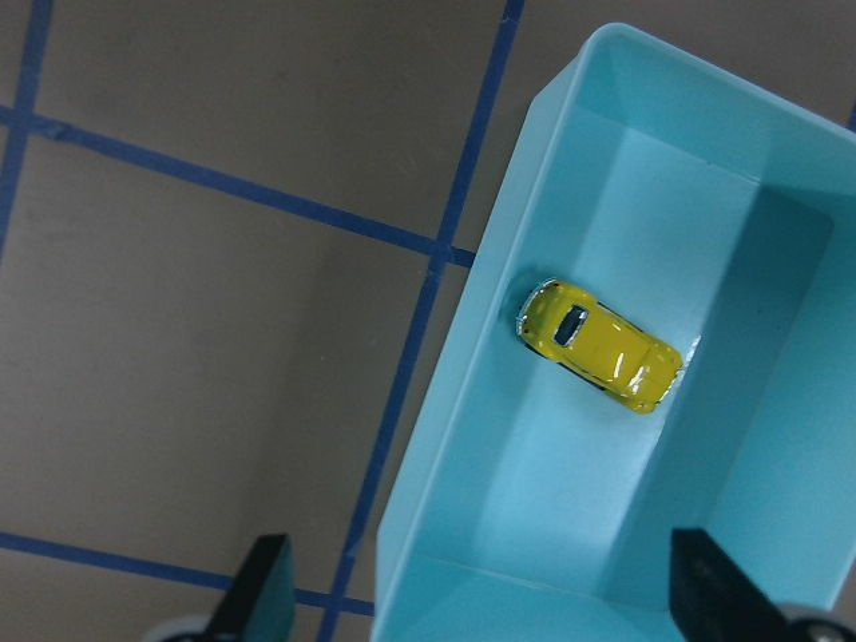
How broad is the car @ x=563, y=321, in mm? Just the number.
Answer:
42
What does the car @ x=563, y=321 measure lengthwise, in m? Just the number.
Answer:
0.104
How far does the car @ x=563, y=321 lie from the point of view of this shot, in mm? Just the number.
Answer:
361
